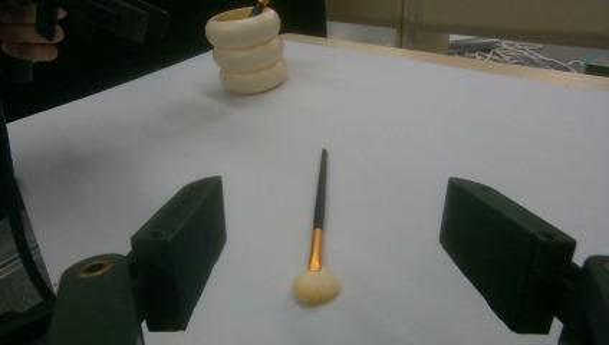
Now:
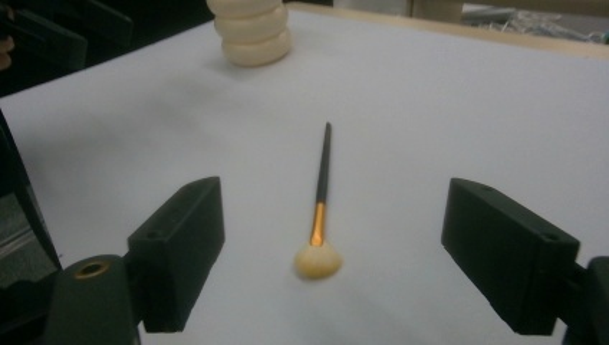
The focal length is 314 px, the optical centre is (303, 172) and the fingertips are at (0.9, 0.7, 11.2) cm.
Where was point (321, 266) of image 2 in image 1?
[319, 293]
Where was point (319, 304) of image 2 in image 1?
[319, 330]
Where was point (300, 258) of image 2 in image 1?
[299, 283]
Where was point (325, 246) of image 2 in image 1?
[323, 271]
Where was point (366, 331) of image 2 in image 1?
out of view
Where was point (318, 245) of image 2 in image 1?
[316, 270]
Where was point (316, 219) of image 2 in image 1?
[314, 244]
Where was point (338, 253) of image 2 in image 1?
[336, 278]
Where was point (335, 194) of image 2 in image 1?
[332, 217]
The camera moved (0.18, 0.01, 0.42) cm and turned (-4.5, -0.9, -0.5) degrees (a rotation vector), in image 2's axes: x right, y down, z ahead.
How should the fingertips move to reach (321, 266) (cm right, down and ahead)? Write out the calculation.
Match in image 1: (319, 293)
Lens distortion: small
Without the rotation = (319, 293) rotated by (4.5, 0.9, 0.5) degrees = (323, 266)
Parallax in x = 323 − 321 = 2 px, too small to triangulate
Depth ≈ 19.2 cm
Right of the camera = (x − centre x) × depth / focal length = (321 − 303) × 19.2 / 314 = 1.1 cm
Down from the camera = (y − centre y) × depth / focal length = (266 − 172) × 19.2 / 314 = 5.7 cm
Offset = (right, down, depth) − fingertips = (1.1, 5.7, 19.2) − (0.9, 0.7, 11.2) = (0.2, 5.0, 8.0) cm
Between the fingers? no
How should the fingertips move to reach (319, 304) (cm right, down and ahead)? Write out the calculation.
Match in image 1: (319, 330)
Lens distortion: small
Without the rotation = (319, 330) rotated by (4.5, 0.9, 0.5) degrees = (322, 300)
Parallax in y = 300 − 304 = -4 px, too small to triangulate
Depth ≈ 18.2 cm
Right of the camera = (x − centre x) × depth / focal length = (319 − 303) × 18.2 / 314 = 0.9 cm
Down from the camera = (y − centre y) × depth / focal length = (304 − 172) × 18.2 / 314 = 7.7 cm
Offset = (right, down, depth) − fingertips = (0.9, 7.7, 18.2) − (0.9, 0.7, 11.2) = (0.0, 7.0, 7.0) cm
Between the fingers? no
